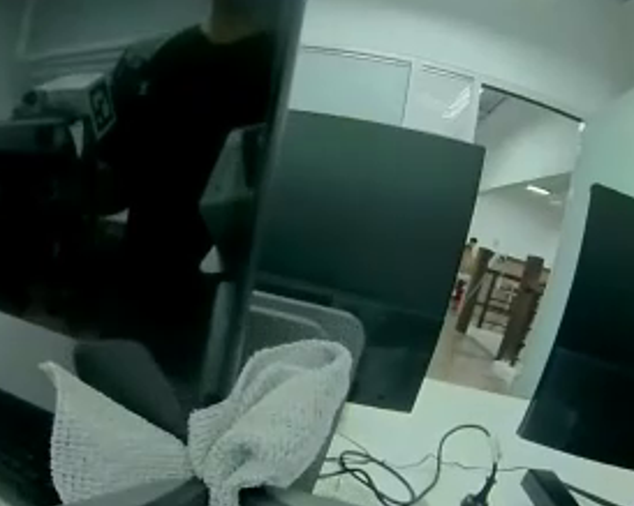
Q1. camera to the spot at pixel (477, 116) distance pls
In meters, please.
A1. 2.551 m

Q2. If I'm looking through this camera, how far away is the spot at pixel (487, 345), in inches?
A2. 158.6 in

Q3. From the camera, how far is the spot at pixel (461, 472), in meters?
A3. 0.482 m

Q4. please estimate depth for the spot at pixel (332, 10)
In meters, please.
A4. 2.491 m

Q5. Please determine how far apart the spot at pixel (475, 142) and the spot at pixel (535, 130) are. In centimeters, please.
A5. 52.1 cm

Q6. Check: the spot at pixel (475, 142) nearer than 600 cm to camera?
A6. Yes

